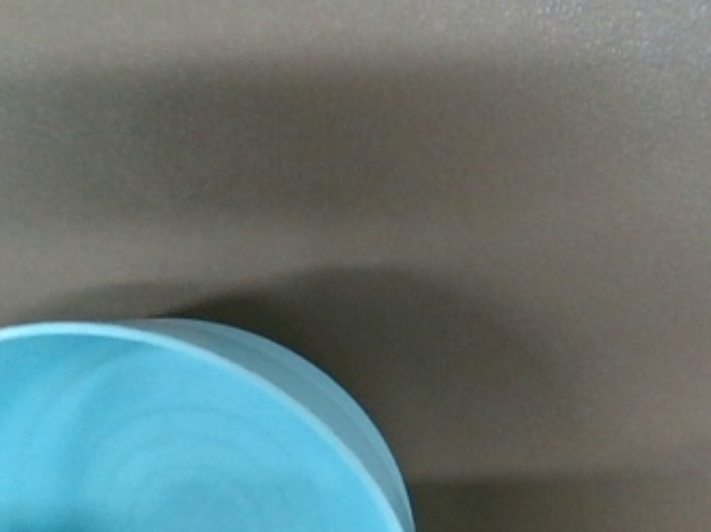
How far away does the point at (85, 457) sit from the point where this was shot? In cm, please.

18.6 cm.

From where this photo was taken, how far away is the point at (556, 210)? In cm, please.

16.1 cm.

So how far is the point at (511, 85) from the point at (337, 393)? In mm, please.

69 mm.

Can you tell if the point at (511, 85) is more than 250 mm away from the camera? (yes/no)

No.

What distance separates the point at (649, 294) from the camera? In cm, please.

16.2 cm.

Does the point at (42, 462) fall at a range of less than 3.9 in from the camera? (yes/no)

No.

